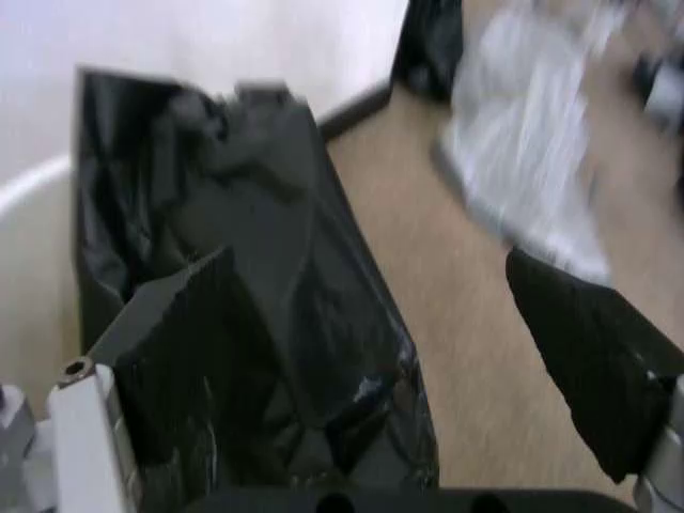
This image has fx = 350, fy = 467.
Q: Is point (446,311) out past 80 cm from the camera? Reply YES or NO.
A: NO
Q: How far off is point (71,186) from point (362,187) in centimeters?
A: 46.4
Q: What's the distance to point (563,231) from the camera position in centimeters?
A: 60.3
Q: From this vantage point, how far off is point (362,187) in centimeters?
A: 63.3
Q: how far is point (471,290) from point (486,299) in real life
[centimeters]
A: 2.6
